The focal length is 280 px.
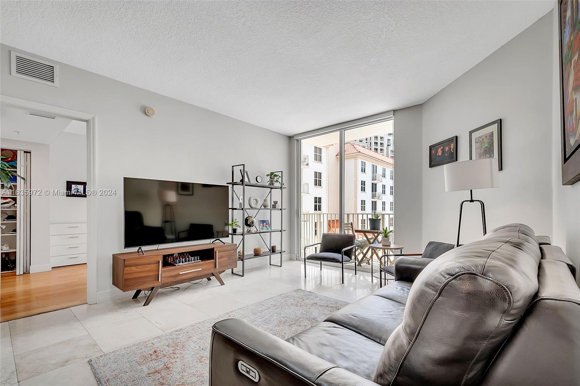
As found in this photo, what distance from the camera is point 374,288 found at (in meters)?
3.77

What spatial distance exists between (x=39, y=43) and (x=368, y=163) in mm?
4618

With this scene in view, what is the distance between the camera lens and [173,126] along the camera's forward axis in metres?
4.02

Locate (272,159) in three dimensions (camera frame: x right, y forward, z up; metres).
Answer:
(-0.36, 5.59, 0.68)

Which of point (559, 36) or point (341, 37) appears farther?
point (341, 37)

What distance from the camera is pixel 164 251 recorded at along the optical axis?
134 inches

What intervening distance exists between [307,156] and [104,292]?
4.14 metres

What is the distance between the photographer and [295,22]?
237 cm

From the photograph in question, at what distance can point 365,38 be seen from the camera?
2.55m

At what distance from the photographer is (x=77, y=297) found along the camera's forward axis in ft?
11.3

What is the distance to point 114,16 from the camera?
2.29 m

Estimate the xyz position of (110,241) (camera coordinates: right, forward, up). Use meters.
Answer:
(-2.16, 3.37, -0.59)

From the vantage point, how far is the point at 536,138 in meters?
2.34

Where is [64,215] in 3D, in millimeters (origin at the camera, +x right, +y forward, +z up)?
(-4413, 5492, -444)

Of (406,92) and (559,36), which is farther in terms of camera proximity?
(406,92)

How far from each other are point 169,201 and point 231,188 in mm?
1277

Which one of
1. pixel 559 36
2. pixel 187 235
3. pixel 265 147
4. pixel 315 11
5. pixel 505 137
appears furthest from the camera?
pixel 265 147

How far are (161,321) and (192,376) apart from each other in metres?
1.07

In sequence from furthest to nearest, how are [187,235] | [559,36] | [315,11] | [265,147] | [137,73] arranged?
[265,147] > [187,235] > [137,73] > [315,11] > [559,36]

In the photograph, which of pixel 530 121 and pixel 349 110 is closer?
pixel 530 121

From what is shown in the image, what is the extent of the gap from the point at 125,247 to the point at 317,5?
322 centimetres

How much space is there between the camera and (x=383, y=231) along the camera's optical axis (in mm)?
4344

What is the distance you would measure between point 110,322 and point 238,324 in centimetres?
227
